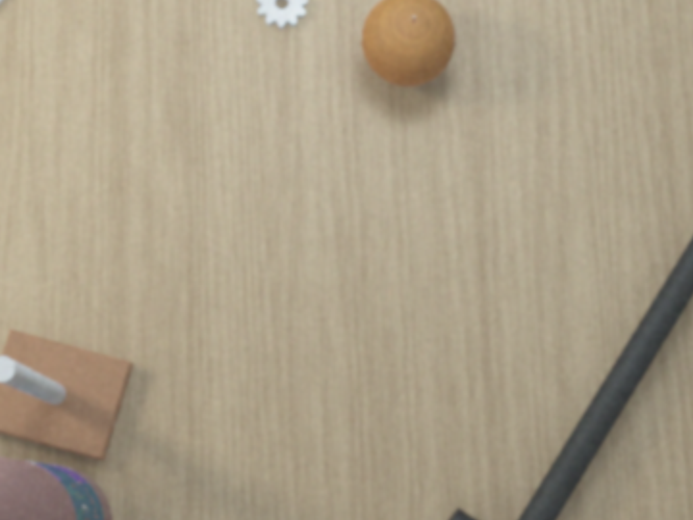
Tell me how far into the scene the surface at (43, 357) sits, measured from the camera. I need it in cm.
89.9 centimeters

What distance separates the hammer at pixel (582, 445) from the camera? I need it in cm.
89.6 centimeters

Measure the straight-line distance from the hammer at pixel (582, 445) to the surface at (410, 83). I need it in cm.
31.3 centimeters

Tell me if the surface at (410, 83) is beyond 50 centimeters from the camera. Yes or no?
yes

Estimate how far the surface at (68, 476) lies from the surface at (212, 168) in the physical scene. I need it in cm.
28.1 centimeters

